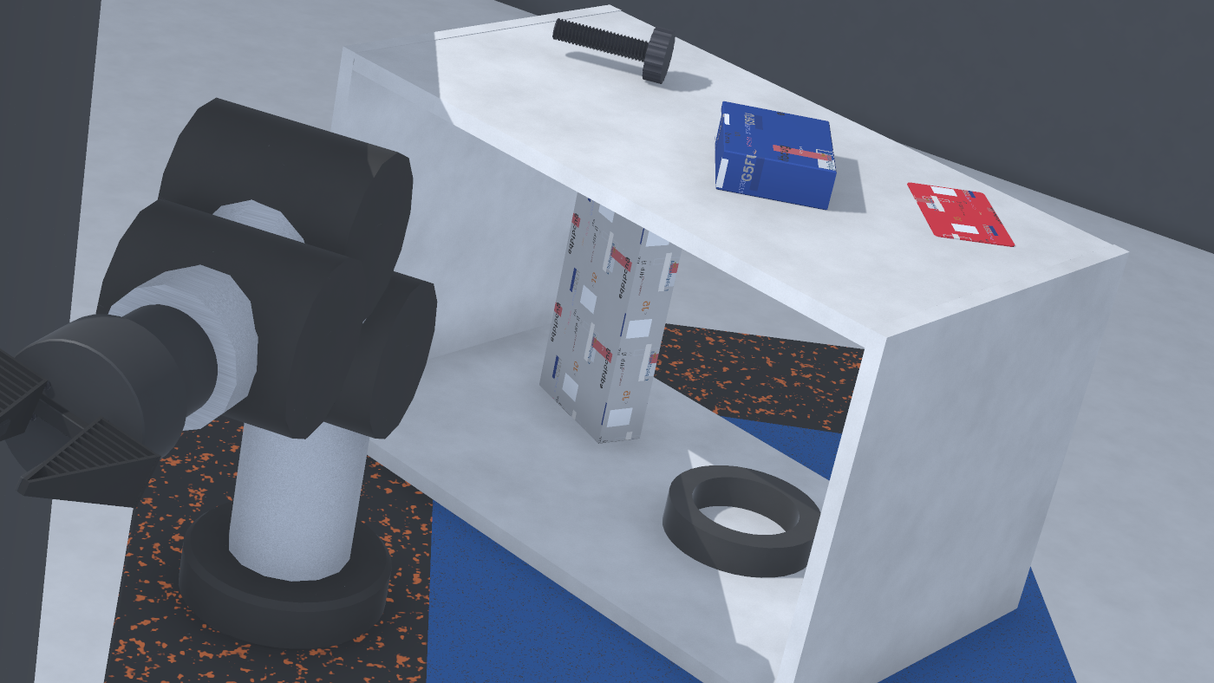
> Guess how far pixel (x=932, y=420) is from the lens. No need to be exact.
Looks like 1.4 meters.
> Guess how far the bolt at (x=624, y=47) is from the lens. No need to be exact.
Looks like 1.6 meters.
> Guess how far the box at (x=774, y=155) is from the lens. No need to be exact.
Looks like 1.5 meters.
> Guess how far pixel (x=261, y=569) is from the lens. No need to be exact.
Looks like 1.4 meters.
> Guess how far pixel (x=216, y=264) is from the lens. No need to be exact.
Looks like 1.2 meters.
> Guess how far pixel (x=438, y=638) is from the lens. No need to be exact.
Looks like 1.5 meters.
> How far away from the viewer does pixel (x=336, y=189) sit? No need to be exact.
The camera is 1.2 meters from pixel (x=336, y=189).
